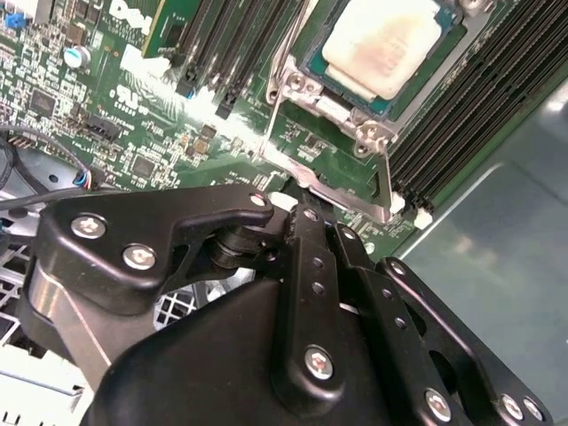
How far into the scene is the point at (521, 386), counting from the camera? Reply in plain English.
8.8 centimetres or so.
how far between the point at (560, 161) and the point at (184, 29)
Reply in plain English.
Looks like 17.9 centimetres.
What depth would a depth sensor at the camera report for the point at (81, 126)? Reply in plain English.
Close to 18.9 centimetres.
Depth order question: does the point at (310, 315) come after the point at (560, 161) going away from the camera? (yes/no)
no
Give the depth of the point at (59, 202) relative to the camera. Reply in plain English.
Its depth is about 7.1 centimetres.
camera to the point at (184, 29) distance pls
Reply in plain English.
About 15.5 centimetres.
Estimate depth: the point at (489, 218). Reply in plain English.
Around 17.9 centimetres.
